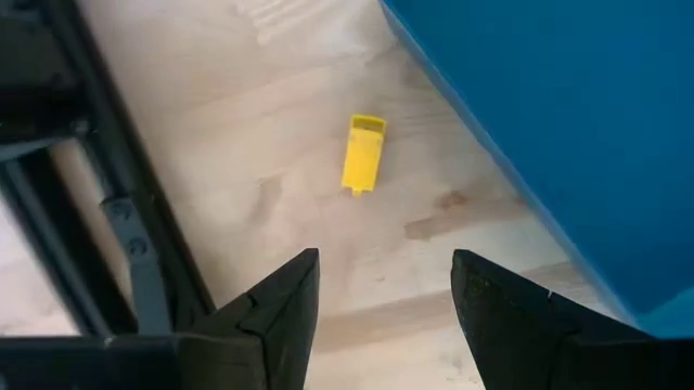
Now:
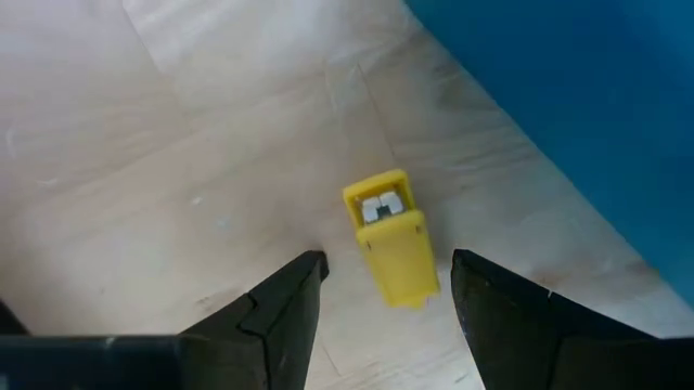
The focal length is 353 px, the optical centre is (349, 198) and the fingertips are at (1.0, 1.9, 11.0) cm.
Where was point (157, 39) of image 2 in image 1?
[263, 30]
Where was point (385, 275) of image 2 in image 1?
[352, 161]
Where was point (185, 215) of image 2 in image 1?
[260, 127]
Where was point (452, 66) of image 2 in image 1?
[412, 64]
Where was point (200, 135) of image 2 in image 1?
[275, 83]
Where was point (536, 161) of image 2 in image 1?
[456, 124]
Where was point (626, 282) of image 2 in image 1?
[508, 207]
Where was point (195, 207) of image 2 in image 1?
[266, 123]
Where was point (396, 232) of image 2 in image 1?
[368, 138]
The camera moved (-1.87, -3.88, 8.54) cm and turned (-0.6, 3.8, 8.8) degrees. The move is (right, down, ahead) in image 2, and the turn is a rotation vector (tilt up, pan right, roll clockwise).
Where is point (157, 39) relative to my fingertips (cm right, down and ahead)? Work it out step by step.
In image 1: (263, 30)
Lens distortion: small
With the camera's turn undone = (263, 30) rotated by (0.6, -3.8, -8.8) degrees = (211, 39)
Disparity in x = 211 − 157 = 54 px
Pixels from centre = 211 − 349 = -138 px
Depth = (focal length × move right − pixels from centre × move ahead) / disparity = (353 × (-1.87) − (-138) × 8.54) / 54 = (-660.11 − (-1178.52)) / 54 = 518.41 / 54 = 9.6 cm
Right of the camera = (x − centre x) × depth / focal length = (157 − 349) × 9.6 / 353 = -5.2 cm
Down from the camera = (y − centre y) × depth / focal length = (39 − 198) × 9.6 / 353 = -4.3 cm
From the fingertips = (right, down, depth) − fingertips = (-5.2, -4.3, 9.6) − (1.0, 1.9, 11.0) = (-6.2, -6.2, -1.4) cm
Is that point where the fingertips would close? no
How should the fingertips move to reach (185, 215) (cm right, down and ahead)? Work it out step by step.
In image 1: (260, 127)
Lens distortion: small
With the camera's turn undone = (260, 127) rotated by (0.6, -3.8, -8.8) degrees = (224, 138)
Disparity in y = 138 − 215 = -77 px
Pixels from centre = 138 − 198 = -60 px
Depth = (focal length × move down − pixels from centre × move ahead) / disparity = (353 × (-3.88) − (-60) × 8.54) / (-77) = (-1369.64 − (-512.4)) / (-77) = -857.24 / (-77) = 11.1 cm
Right of the camera = (x − centre x) × depth / focal length = (185 − 349) × 11.1 / 353 = -5.2 cm
Down from the camera = (y − centre y) × depth / focal length = (215 − 198) × 11.1 / 353 = 0.5 cm
From the fingertips = (right, down, depth) − fingertips = (-5.2, 0.5, 11.1) − (1.0, 1.9, 11.0) = (-6.2, -1.4, 0.1) cm
Is that point where the fingertips would close? no
